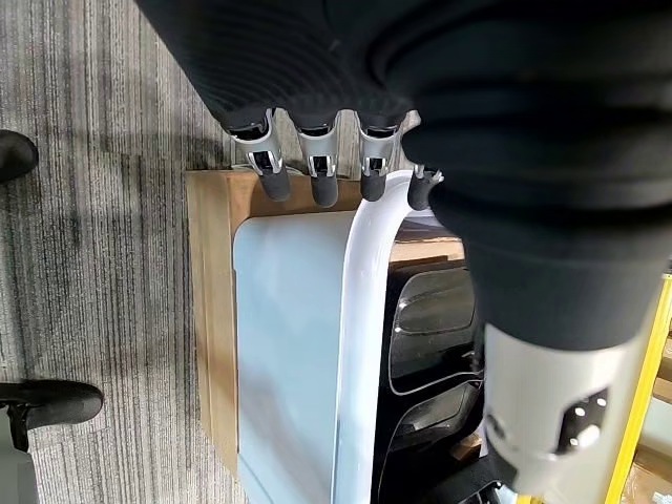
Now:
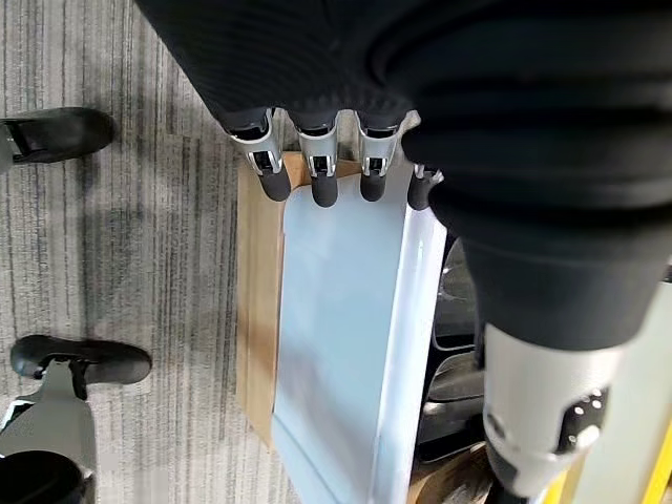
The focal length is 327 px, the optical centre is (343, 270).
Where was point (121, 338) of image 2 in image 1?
[66, 375]
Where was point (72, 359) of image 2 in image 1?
[11, 404]
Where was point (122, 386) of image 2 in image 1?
[72, 426]
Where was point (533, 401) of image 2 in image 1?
on the gripper
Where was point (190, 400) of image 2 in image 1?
[150, 432]
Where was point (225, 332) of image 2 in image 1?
[183, 357]
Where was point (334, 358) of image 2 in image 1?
[292, 392]
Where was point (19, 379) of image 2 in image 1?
out of view
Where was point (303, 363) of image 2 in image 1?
[263, 395]
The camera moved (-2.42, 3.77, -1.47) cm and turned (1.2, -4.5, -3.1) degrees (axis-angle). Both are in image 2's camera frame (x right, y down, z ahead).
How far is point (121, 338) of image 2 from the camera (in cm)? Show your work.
Same point in image 1: (66, 375)
Lens distortion: small
With the camera's turn undone = (66, 375) rotated by (-1.2, 4.5, 3.1) degrees = (101, 362)
Disparity in y = 362 - 338 = 24 px
Pixels from centre = 362 - 270 = 92 px
Depth = (focal length * move down - pixels from centre * move ahead) / disparity = (327 * 3.77 - 92 * (-1.47)) / 24 = (1232.79 - (-135.24)) / 24 = 1368.03 / 24 = 57.0 cm
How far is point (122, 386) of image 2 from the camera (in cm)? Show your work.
Same point in image 1: (72, 426)
Lens distortion: small
With the camera's turn undone = (72, 426) rotated by (-1.2, 4.5, 3.1) degrees = (103, 411)
Disparity in y = 411 - 386 = 25 px
Pixels from centre = 411 - 270 = 141 px
Depth = (focal length * move down - pixels from centre * move ahead) / disparity = (327 * 3.77 - 141 * (-1.47)) / 25 = (1232.79 - (-207.27)) / 25 = 1440.06 / 25 = 57.6 cm
